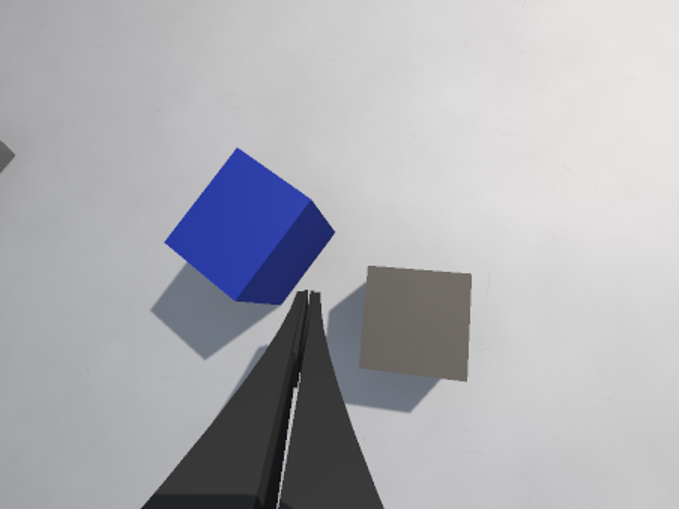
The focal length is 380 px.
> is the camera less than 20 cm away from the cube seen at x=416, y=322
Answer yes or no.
Yes
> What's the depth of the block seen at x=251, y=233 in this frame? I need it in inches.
6.1 in
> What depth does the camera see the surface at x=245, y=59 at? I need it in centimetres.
24.1 cm
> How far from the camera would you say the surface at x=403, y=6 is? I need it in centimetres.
23.0 cm
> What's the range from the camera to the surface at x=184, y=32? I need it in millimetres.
251 mm
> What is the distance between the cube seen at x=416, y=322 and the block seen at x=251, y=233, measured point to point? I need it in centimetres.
7.7 cm
